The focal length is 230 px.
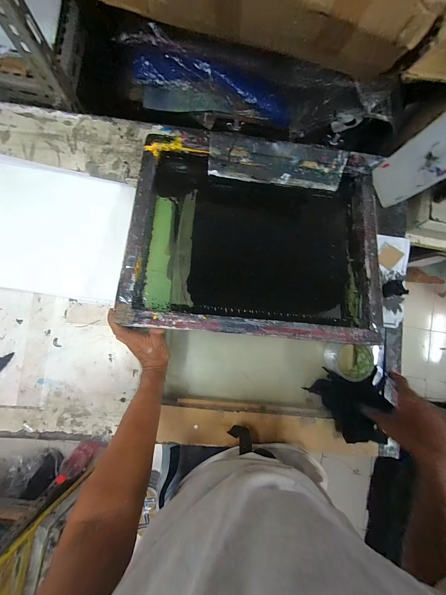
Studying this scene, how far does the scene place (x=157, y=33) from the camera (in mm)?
566

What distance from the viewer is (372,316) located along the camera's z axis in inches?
17.38

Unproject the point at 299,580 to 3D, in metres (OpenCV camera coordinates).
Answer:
(0.059, 0.218, 0.175)

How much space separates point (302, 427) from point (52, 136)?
0.850m

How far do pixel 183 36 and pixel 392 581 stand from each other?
3.299 feet

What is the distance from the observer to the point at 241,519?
23.5cm

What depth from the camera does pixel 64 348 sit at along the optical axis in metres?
0.488

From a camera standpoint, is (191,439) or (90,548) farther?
(191,439)

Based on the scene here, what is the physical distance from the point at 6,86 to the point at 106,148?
22.7 centimetres

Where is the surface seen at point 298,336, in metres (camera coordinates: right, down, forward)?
(0.139, 0.072, 0.420)

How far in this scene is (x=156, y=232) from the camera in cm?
46.8

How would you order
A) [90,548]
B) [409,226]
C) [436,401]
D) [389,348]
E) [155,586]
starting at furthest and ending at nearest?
1. [436,401]
2. [409,226]
3. [389,348]
4. [90,548]
5. [155,586]

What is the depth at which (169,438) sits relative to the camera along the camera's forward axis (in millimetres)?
489

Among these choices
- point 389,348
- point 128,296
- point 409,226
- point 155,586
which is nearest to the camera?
point 155,586

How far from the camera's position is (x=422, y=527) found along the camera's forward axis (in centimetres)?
30.6

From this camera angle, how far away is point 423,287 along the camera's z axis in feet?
4.286

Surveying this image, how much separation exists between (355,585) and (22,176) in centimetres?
75.4

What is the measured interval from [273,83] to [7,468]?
6.296ft

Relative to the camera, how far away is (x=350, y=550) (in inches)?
8.27

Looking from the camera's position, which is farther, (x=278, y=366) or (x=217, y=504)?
(x=278, y=366)

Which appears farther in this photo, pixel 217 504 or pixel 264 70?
pixel 264 70

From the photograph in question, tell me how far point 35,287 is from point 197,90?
2.285ft

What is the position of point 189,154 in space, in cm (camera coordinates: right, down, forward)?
(-7.3, -30.7, 49.0)
